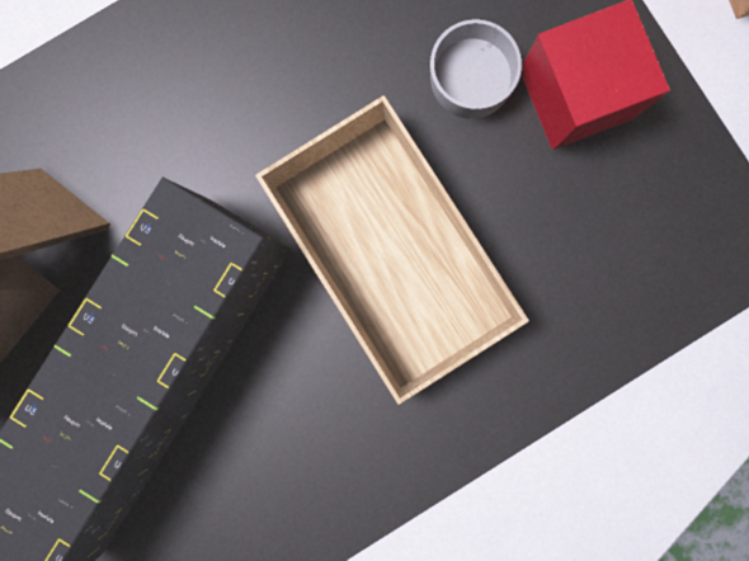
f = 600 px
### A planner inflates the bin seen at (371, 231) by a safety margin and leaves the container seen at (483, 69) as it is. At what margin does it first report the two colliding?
approximately 3 cm

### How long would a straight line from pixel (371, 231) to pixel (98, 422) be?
approximately 18 cm

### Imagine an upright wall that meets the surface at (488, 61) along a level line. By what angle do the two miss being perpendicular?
approximately 0 degrees

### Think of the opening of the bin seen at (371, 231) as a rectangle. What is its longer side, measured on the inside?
approximately 15 cm

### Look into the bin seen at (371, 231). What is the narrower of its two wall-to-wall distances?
approximately 8 cm

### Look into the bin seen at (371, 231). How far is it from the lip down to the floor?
approximately 4 cm

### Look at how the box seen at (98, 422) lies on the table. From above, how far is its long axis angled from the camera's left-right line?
approximately 59 degrees

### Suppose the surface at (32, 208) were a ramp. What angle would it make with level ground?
approximately 68 degrees

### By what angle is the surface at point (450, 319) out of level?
approximately 0 degrees

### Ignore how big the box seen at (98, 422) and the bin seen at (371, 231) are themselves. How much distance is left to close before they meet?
approximately 1 cm

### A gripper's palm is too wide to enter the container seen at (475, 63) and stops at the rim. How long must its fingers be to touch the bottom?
approximately 2 cm

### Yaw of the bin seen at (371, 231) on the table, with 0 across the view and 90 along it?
approximately 58 degrees

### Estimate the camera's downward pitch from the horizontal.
approximately 87 degrees

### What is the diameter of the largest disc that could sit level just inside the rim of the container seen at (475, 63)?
approximately 5 cm

